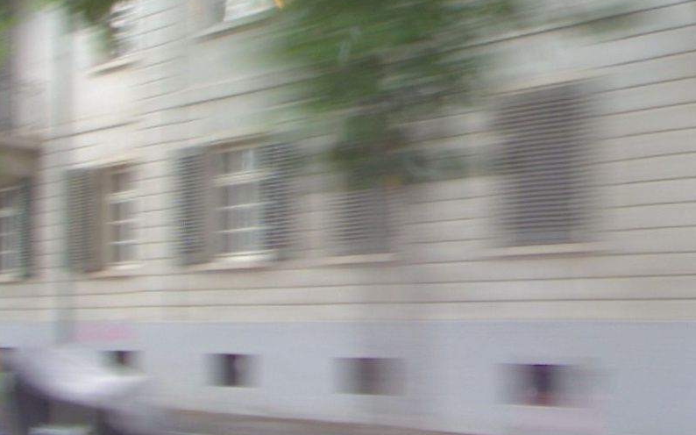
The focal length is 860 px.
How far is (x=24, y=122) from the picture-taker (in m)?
17.3

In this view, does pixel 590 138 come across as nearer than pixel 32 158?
Yes

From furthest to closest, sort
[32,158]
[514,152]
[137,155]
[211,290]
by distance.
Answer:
1. [32,158]
2. [137,155]
3. [211,290]
4. [514,152]

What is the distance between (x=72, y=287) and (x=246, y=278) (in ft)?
15.3

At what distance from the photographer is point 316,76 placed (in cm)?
495

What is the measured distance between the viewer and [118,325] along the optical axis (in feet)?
49.2

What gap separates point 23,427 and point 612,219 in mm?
6026

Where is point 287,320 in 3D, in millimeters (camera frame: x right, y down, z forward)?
(-794, 1362, 11985)

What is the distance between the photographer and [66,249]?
16.1 meters

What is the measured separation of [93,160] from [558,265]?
9.32 metres

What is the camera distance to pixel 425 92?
566 cm

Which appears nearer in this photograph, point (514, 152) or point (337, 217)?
point (514, 152)

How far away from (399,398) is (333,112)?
68.6 inches

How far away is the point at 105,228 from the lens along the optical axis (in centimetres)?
1554

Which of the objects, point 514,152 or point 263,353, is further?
point 263,353

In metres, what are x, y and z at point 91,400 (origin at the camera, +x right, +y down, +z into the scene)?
(-2.19, 1.55, 7.92)

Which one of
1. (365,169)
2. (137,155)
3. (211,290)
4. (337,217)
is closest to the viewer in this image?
(365,169)

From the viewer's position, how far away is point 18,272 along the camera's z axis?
1733 cm

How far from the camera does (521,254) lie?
9.57 meters

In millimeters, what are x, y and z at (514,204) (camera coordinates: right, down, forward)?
(1911, -150, 9711)

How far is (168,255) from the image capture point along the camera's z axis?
1384cm

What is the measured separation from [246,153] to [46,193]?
527cm

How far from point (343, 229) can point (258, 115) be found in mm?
2206
